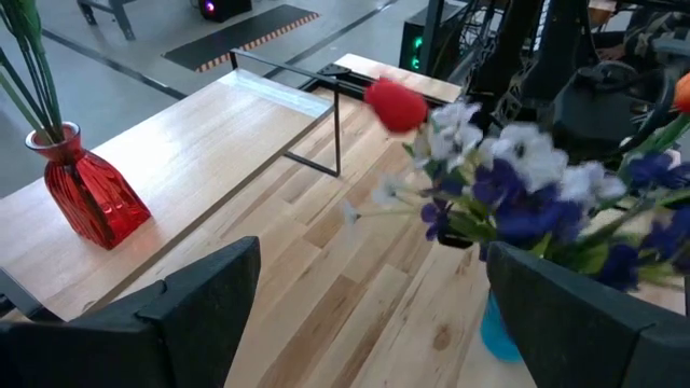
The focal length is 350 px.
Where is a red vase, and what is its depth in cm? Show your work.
Position in the image: (104, 209)
Edge pixels: (53, 145), (125, 237)
Apparent size = sqrt((125 - 53)^2 + (237 - 145)^2) = 117 px
Real size: about 10.2 cm
Depth = focal length * real size / apparent size = 350 * 10.2 / 117 = 30.5 cm
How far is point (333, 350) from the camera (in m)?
0.411
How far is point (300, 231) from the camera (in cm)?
53.3
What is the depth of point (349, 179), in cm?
61.3
